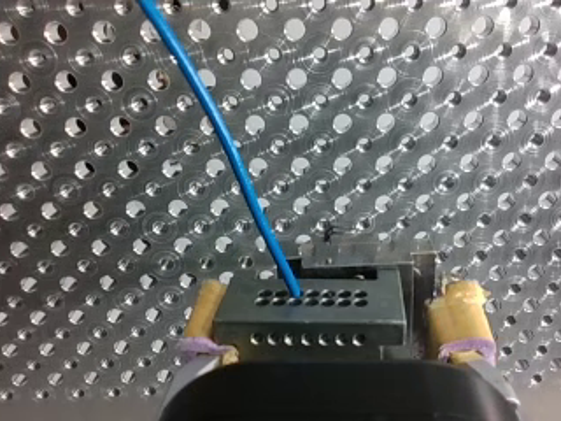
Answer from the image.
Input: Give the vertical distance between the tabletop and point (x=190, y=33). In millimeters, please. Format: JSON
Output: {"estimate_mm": 0}
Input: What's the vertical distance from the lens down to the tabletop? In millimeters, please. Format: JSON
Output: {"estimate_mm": 238}
